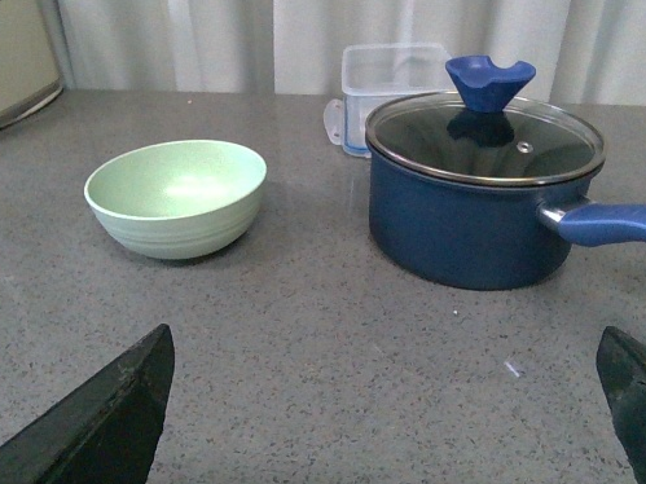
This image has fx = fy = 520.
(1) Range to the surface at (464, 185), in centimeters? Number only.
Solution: 31.2
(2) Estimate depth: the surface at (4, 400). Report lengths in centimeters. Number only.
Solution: 28.9
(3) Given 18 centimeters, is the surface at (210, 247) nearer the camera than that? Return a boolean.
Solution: False
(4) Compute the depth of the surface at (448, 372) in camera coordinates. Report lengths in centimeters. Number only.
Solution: 30.1
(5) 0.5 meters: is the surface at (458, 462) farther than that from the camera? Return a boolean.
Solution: False
